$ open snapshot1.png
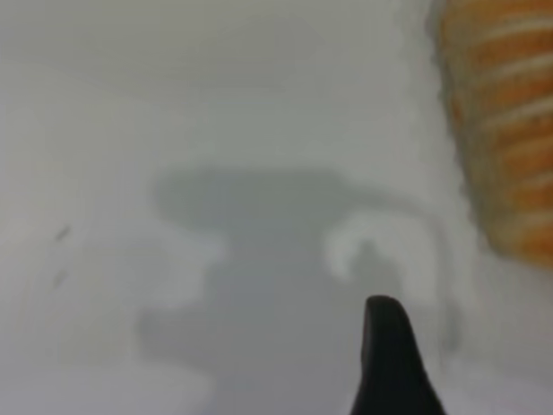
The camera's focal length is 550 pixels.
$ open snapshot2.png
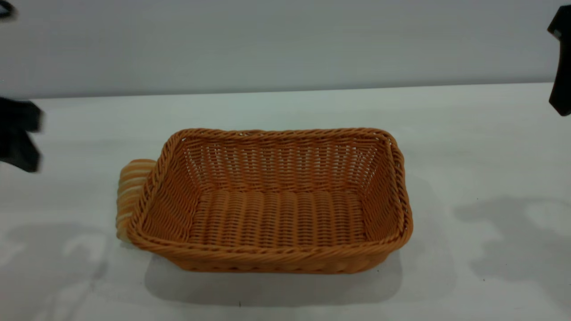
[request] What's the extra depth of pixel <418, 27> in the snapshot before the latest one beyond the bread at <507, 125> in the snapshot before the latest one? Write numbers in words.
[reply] four centimetres
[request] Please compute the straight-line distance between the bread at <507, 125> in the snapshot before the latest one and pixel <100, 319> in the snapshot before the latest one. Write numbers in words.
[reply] twenty-one centimetres
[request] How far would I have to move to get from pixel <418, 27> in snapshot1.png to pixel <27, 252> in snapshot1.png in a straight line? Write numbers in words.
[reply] twenty-two centimetres
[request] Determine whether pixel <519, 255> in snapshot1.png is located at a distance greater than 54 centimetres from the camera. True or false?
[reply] false
